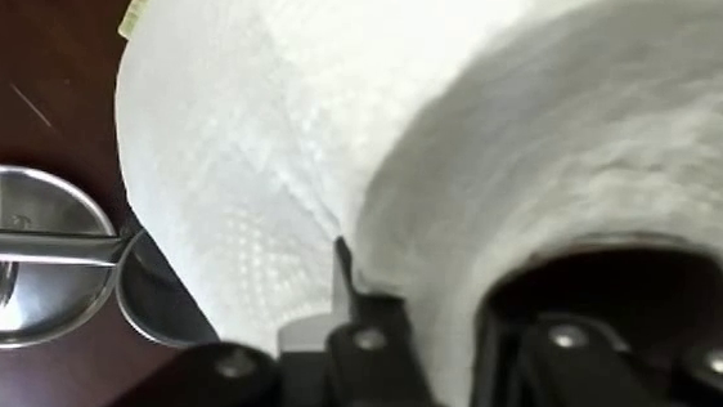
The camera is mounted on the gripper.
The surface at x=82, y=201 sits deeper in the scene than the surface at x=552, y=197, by 59.5 cm.
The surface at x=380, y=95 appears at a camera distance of 13.6 cm.
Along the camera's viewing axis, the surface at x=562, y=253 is 15.0 cm out.
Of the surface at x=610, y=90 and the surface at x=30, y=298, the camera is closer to the surface at x=610, y=90.
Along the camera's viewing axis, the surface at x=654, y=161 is 14.3 cm out.
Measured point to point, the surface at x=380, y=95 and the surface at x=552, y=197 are 3.0 cm apart.
